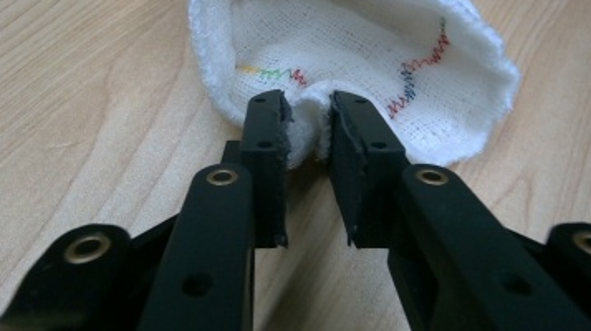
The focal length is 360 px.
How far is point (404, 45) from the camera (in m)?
0.106
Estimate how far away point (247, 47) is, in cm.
11.2
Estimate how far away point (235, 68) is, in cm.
10.8
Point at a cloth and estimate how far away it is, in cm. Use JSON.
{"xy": [320, 19], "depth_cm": 11.6}
